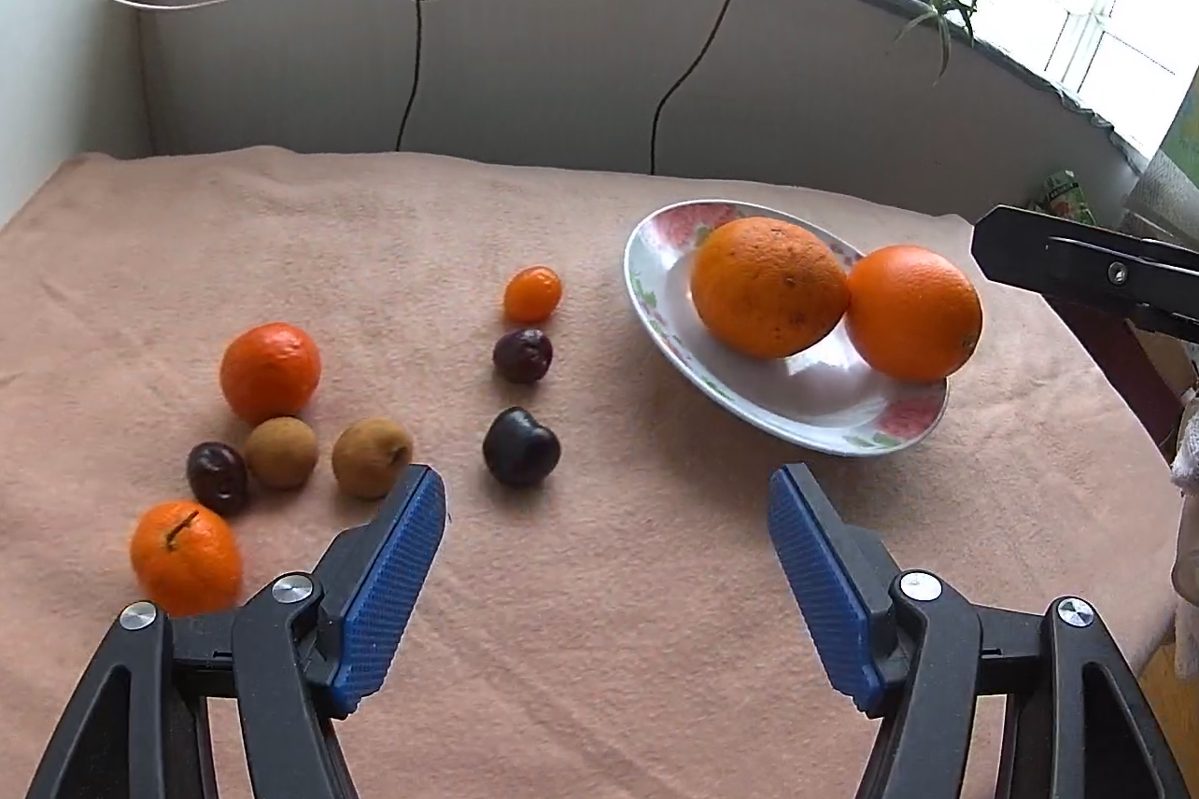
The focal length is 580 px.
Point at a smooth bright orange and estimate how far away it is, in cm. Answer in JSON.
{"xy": [769, 294], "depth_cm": 23.5}
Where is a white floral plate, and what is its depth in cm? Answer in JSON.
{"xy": [822, 399], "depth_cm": 25.5}
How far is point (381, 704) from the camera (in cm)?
12.8
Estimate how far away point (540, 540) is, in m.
0.18
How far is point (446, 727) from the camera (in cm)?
12.8
